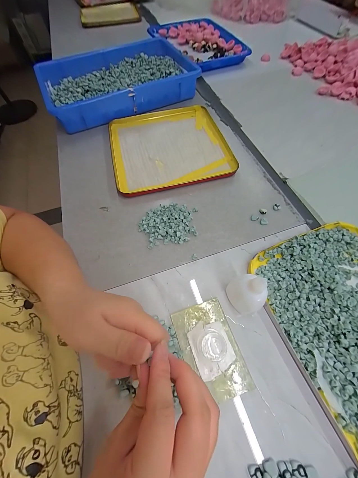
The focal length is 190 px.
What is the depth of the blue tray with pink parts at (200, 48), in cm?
61.7
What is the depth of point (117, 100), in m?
0.461
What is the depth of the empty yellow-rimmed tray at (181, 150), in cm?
40.5
